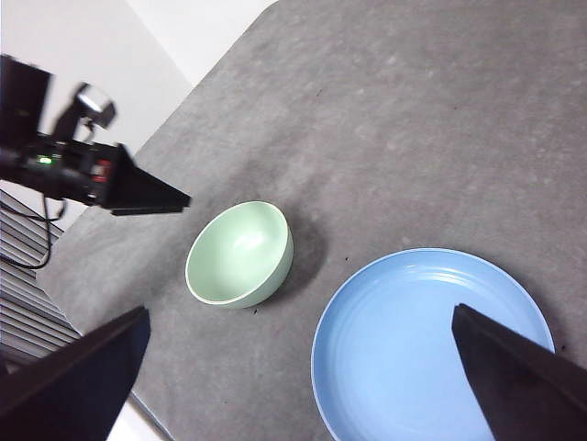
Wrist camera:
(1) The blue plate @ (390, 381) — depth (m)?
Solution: 0.366m
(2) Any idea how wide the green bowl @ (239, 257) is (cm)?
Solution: 13.4cm
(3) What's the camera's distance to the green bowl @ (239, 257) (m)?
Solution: 0.533m
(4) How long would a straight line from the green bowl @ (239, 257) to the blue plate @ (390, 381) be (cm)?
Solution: 24.8cm
